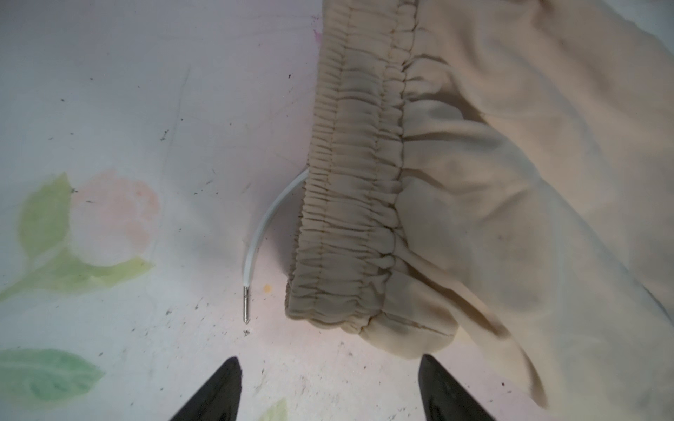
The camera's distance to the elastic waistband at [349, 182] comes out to 133 mm.
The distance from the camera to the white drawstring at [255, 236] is 136 mm.
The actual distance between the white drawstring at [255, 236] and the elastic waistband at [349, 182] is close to 61 mm.
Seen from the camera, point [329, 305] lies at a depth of 130 mm.
